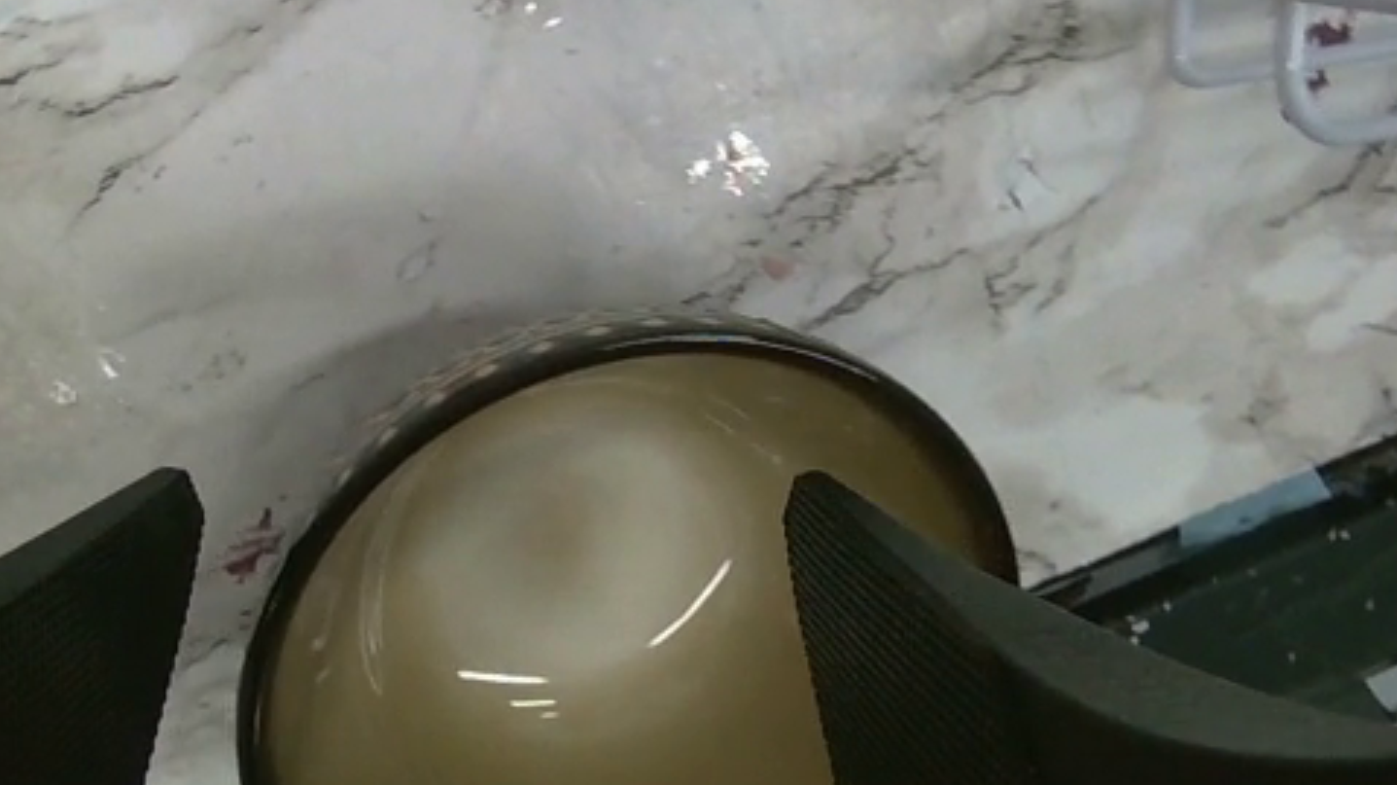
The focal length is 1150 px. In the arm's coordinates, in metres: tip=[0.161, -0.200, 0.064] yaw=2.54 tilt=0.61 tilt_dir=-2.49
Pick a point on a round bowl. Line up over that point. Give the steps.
Round bowl: pixel (619, 660)
Spot straight below the gripper: (437, 372)
Gap right in the picture ≈ 0.032 m
Gap up in the picture ≈ -0.058 m
Picture right, in the arm's axes = (cos(yaw), sin(yaw)) = (cos(2.54), sin(2.54)) = (-0.824, 0.566)
Picture up, in the arm's axes = (-sin(yaw), cos(yaw)) = (-0.566, -0.824)
Move = gap right × picture right + gap up × picture up = 0.032 × (-0.824, 0.566) + (-0.058) × (-0.566, -0.824) = (0.006, 0.066) m
Target = tip + move = (0.161, -0.200) + (0.006, 0.066) = (0.167, -0.134) m
Distance to move = √(0.006² + 0.066²) = 0.066 m
Already lined up (within 0.02 m)? 0.066 ≥ 0.02, so no
